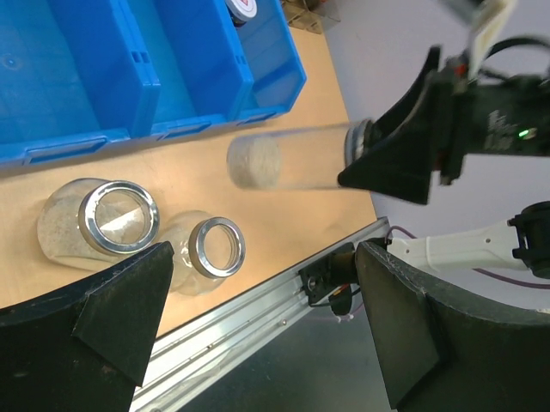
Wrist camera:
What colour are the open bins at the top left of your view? Blue
Tell me how far into the scene the spot at (119,272) sits, measured from the camera. ~4.2 inches
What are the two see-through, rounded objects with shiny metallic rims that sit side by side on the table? Clear jars
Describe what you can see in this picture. Clear jars with silver tops and blue bins are on a wooden table, while another robot arm with a black gripper holds a clear cylindrical container.
Which has more distance from the camera: the silver-lidded jar seen at (284,158) or the spot at (281,48)? The spot at (281,48)
